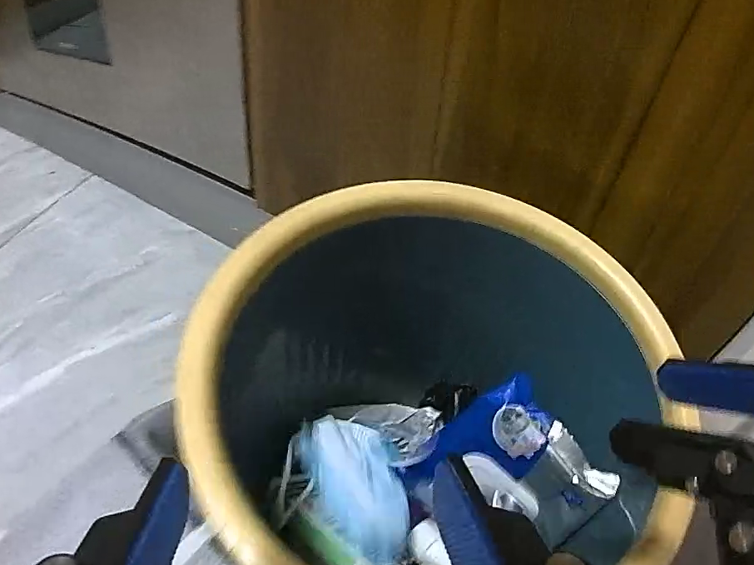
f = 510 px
Measure the width of the light blue face mask at (347, 460) from the image. Measure in inches.
Approximately 1.9in
From the light blue face mask at (347, 460), how far is the bin at (379, 291) in inches?
Approximately 4.6in
